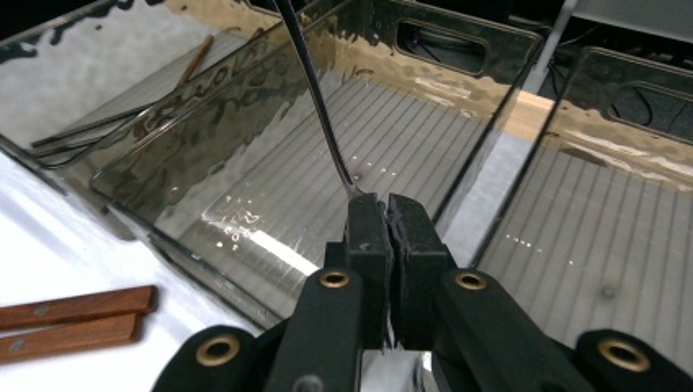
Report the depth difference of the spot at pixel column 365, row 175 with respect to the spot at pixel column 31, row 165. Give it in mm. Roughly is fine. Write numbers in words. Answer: Eighty-three millimetres
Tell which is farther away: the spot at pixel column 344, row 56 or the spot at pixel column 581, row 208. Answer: The spot at pixel column 344, row 56
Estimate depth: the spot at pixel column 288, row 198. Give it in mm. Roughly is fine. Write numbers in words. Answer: Two hundred fifty-eight millimetres
